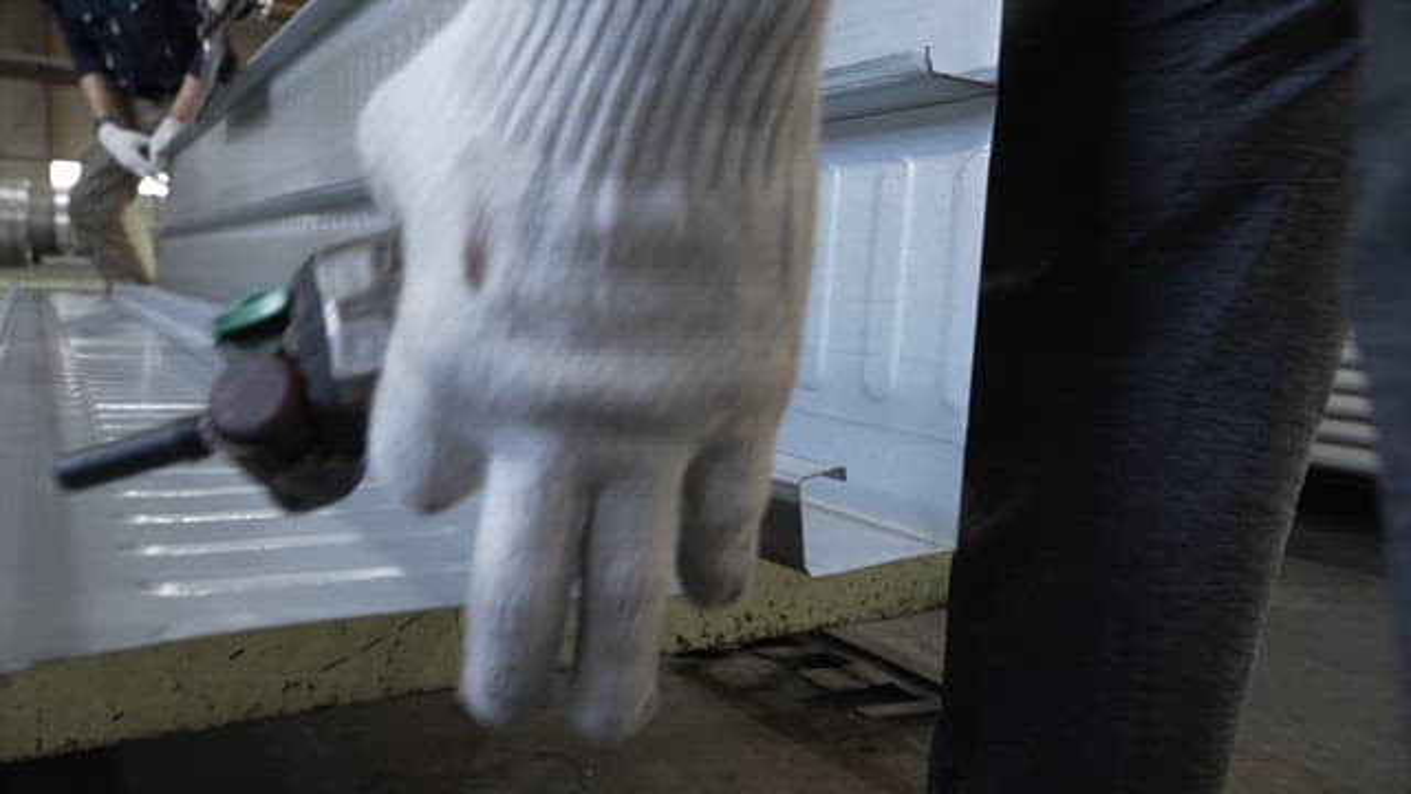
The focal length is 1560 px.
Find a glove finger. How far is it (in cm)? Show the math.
Position in the image: (625, 601)
Edge pixels: (602, 739), (655, 462)
Size in the image = √((655 - 602)² + (739 - 462)²) = 282 px
Real size ≈ 7.5 cm
Distance from the camera = focal length · real size / size in the image = 1560 · 7.5 / 282 = 41.5 cm
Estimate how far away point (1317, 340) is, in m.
0.482
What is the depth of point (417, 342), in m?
0.406
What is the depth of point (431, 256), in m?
0.409
